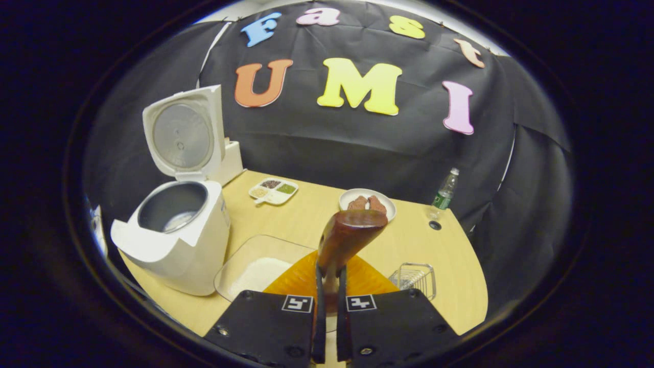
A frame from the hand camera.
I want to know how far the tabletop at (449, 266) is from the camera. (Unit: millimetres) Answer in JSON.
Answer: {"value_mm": 303}
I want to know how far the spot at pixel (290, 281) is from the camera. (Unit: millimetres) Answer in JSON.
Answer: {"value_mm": 89}
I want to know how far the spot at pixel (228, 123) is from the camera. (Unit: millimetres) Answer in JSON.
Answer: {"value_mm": 694}
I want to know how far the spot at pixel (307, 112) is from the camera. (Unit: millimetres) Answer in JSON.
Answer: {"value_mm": 647}
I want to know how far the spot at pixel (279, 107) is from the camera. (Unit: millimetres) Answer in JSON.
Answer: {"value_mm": 647}
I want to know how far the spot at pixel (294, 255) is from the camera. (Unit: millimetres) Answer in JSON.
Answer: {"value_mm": 338}
